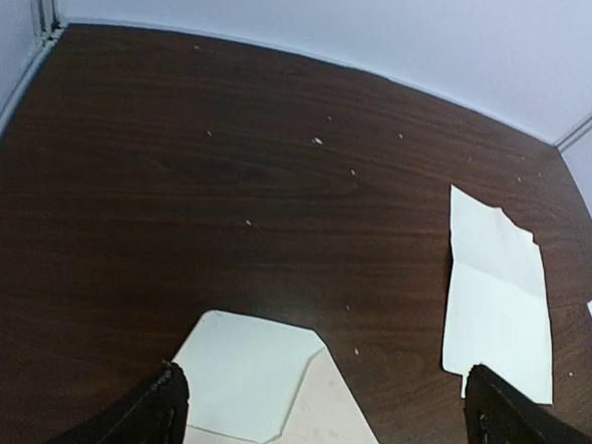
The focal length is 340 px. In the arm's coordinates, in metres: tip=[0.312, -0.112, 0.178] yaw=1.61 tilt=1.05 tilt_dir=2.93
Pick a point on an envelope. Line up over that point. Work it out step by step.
Envelope: at (266, 381)
Spot straight below the gripper: (237, 394)
Gap right in the image: about 0.023 m
Gap up in the image: about 0.013 m
Image right, in the arm's axes = (cos(yaw), sin(yaw)) = (cos(1.61), sin(1.61)) = (-0.039, 0.999)
Image up, in the arm's axes = (-sin(yaw), cos(yaw)) = (-0.999, -0.039)
Move = gap right * image right + gap up * image up = 0.023 * (-0.039, 0.999) + 0.013 * (-0.999, -0.039) = (-0.014, 0.022) m
Target = tip + move = (0.312, -0.112) + (-0.014, 0.022) = (0.298, -0.090) m
Distance to move = sqrt((-0.014)^2 + 0.022^2) = 0.026 m
Lined up before moving (within 0.02 m)? 0.026 >= 0.02, so no
